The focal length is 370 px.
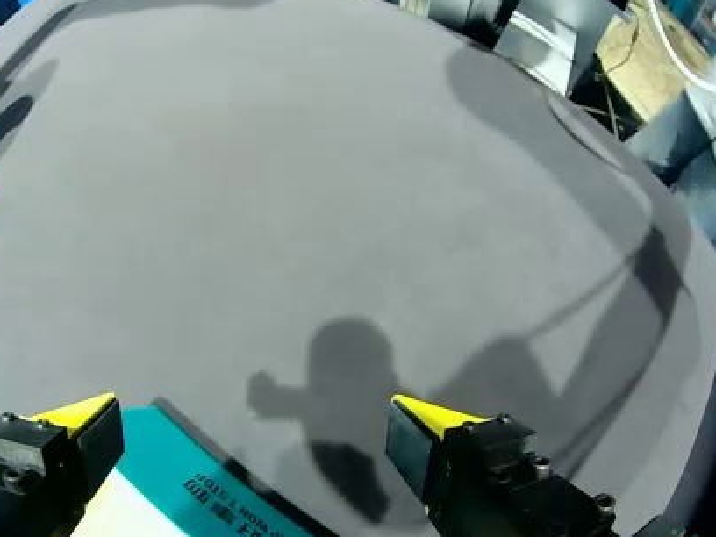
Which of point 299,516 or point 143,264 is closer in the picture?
point 299,516

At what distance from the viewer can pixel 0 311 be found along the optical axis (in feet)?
0.943

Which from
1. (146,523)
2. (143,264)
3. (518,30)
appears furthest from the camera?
(518,30)

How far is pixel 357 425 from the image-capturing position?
304 mm

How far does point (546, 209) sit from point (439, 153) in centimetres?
14.0

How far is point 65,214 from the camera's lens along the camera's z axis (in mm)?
333

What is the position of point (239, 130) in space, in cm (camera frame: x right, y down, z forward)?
(-12.7, -15.6, 38.1)

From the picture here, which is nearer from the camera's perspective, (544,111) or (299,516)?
(299,516)

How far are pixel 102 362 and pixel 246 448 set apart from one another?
0.548 ft

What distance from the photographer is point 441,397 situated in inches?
12.48

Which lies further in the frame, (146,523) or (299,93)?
(299,93)

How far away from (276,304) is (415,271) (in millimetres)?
132

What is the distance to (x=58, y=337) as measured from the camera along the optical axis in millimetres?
292

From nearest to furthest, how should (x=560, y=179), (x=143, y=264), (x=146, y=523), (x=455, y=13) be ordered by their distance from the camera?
(x=146, y=523), (x=143, y=264), (x=560, y=179), (x=455, y=13)

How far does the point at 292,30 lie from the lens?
439 millimetres

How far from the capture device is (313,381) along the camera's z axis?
311 millimetres

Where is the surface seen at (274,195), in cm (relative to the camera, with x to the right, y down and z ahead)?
(-8.2, -7.3, 36.0)

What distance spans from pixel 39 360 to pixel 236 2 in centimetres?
58.4

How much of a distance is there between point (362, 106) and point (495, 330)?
0.281 metres

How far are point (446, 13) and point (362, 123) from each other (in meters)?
0.594

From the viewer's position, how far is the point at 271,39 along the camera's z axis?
0.431 meters

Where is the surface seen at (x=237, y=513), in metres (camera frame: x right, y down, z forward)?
(-0.075, 0.176, 0.213)

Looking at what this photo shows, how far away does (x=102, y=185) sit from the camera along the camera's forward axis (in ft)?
1.142
